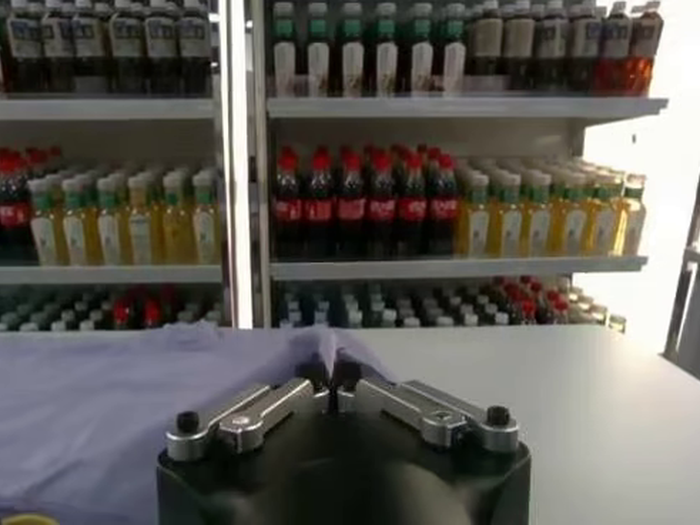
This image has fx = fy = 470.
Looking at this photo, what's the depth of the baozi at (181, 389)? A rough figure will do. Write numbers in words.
Not in this picture.
